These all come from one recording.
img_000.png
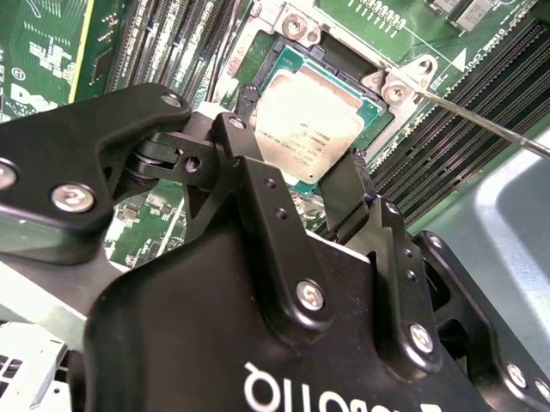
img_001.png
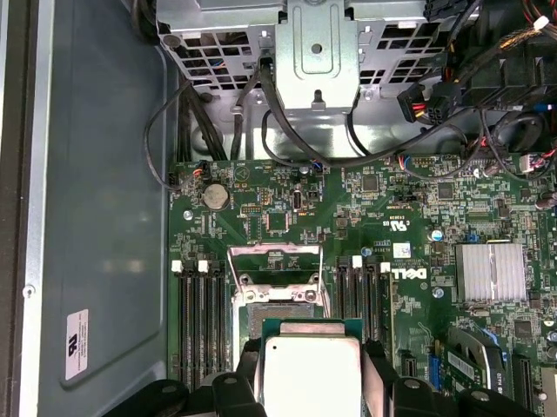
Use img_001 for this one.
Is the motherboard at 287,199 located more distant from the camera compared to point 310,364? yes
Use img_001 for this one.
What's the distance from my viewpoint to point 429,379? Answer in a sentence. It's 25.9 centimeters away.
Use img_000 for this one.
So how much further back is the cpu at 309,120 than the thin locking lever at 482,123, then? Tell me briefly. Roughly 3.3 centimeters.
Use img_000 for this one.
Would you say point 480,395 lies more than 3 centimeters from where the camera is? yes
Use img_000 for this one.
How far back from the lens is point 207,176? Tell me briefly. 11.6 centimeters or so.
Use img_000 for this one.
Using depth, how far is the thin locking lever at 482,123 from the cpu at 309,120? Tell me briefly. ~6.1 centimeters
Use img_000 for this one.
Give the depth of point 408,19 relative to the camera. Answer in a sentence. It's 11.9 centimeters away.
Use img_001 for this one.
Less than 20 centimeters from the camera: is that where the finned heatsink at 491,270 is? no
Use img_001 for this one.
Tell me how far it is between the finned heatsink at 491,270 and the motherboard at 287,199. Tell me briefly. About 16.0 centimeters.
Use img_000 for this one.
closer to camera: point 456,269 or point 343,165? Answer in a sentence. It's point 456,269.
